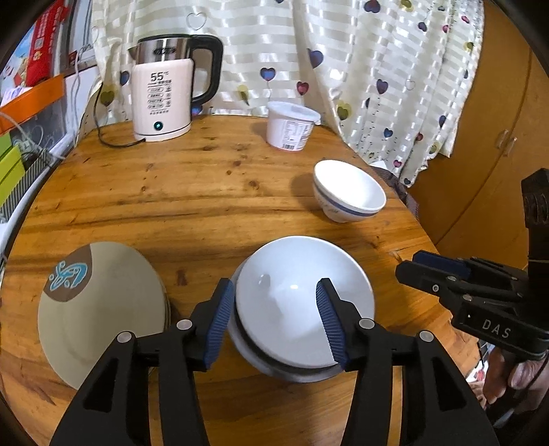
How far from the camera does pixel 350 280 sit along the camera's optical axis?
175mm

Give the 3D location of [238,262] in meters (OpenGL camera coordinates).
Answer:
(-0.038, -0.036, -0.229)

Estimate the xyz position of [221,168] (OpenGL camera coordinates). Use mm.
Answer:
(-89, 106, -343)

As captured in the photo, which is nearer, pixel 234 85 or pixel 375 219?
pixel 375 219

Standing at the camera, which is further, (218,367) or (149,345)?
(218,367)

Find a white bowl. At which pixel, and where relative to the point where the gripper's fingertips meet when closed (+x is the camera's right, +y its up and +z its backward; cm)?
[302,302], offset (2.5, -2.5, -3.8)

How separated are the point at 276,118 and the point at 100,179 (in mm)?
355

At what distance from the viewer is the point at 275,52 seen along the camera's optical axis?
17.72 inches

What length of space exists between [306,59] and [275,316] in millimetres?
654

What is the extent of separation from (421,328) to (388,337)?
220mm

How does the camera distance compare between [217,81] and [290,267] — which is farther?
[217,81]

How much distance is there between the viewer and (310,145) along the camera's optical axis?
0.485 metres

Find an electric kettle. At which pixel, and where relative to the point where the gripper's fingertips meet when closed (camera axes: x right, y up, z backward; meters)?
(165, 99), offset (-0.215, 0.296, -0.191)

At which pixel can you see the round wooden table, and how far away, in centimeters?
[206, 192], 29.5 centimeters

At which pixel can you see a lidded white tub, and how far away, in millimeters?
(292, 127), 384 millimeters

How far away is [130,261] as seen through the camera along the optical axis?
16.5 cm

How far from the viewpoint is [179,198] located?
27.6cm

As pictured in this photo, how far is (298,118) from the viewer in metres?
0.363

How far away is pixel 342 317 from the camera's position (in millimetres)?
84

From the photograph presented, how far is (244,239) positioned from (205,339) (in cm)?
18.2

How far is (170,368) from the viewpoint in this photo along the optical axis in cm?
5.2
